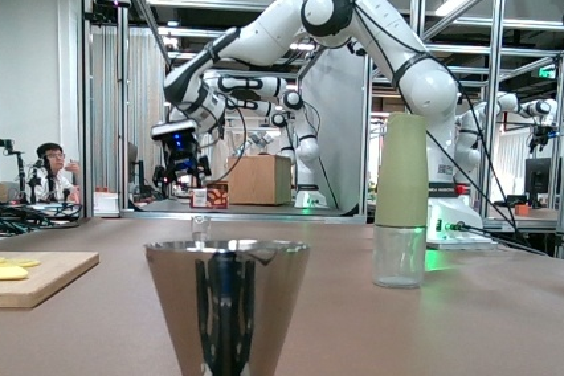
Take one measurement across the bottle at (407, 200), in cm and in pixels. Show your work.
Actual size ≈ 6.5 cm
Edge pixels: (378, 199), (427, 201)
Size in the image = √((427 − 378)² + (201 − 199)²) = 49 px
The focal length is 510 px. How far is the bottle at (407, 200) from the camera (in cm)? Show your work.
Distance = focal length × actual size ÷ size in the image = 510 × 6.5 ÷ 49 = 67.7 cm
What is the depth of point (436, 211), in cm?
117.9
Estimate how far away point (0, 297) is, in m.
0.529
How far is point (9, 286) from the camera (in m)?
0.564
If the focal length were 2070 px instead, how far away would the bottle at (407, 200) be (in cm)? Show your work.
Distance = focal length × actual size ÷ size in the image = 2070 × 6.5 ÷ 49 = 274.6 cm
